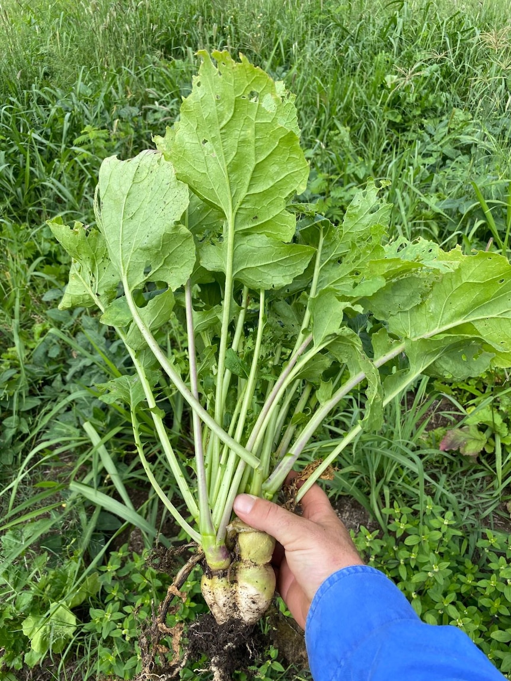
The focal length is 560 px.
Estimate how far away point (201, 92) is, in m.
0.421
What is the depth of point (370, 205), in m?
0.514
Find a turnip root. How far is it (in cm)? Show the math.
Location: (242, 578)
Endpoints: (223, 623), (258, 530)
Size in the image = sqrt((258 - 223)**2 + (623 - 530)**2) = 99 px
Physical size ~ 8.9 cm
Distance from the camera = focal length * physical size / size in the image = 560 * 8.9 / 99 = 50.3 cm
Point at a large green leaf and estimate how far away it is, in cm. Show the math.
Location: (240, 146)
Endpoints: (213, 53), (270, 237)
Size in the image = sqrt((270 - 213)**2 + (237 - 53)**2) = 193 px
Physical size ~ 15.0 cm
Distance from the camera = focal length * physical size / size in the image = 560 * 15.0 / 193 = 43.5 cm
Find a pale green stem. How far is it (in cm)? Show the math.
Location: (223, 342)
Endpoints: (213, 481), (232, 216)
Size in the image = sqrt((232 - 213)**2 + (481 - 216)**2) = 266 px
Physical size ~ 24.3 cm
Distance from the camera = focal length * physical size / size in the image = 560 * 24.3 / 266 = 51.2 cm
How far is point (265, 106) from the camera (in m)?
0.427
